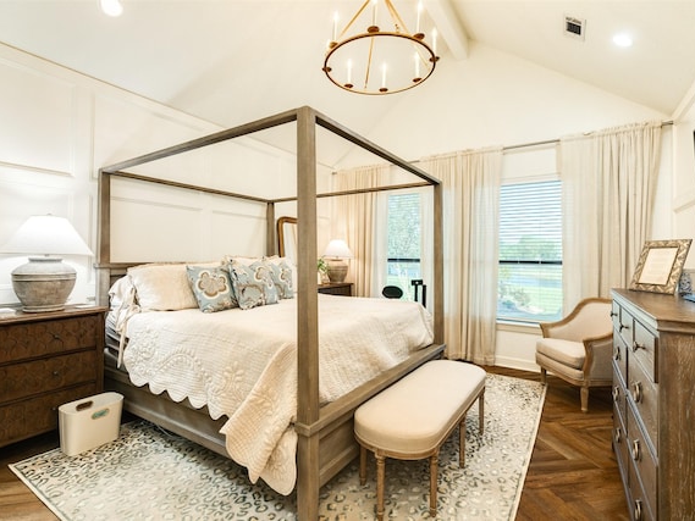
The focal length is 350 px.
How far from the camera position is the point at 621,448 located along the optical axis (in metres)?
1.73

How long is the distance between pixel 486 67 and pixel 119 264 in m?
4.22

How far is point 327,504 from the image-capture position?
166 centimetres

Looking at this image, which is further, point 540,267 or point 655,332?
point 540,267

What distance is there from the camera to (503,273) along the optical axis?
12.9 feet

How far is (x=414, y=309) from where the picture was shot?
273 cm

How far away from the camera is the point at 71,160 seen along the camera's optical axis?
261cm

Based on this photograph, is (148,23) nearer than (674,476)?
No

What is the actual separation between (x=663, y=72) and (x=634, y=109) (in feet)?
2.37

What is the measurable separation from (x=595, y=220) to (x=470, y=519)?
2.95 m

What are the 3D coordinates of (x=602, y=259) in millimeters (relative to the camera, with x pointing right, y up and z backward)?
(2406, 11, -3260)

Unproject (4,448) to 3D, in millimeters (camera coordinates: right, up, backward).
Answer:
(-2115, -1160, -2154)

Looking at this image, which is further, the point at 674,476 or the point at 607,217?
the point at 607,217

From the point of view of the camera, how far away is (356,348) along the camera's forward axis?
1971 millimetres

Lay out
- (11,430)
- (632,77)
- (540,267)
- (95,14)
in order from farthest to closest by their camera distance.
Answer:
(540,267)
(632,77)
(95,14)
(11,430)

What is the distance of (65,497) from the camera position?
171 centimetres

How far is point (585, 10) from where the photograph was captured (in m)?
2.38

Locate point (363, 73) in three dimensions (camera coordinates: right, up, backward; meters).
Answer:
(0.18, 2.14, -3.98)

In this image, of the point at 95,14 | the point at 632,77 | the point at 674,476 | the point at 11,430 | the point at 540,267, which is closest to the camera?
the point at 674,476

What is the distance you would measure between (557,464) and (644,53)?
2.85 metres

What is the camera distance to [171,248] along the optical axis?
323 cm

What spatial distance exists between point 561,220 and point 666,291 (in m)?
2.03

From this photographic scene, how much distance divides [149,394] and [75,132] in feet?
6.62
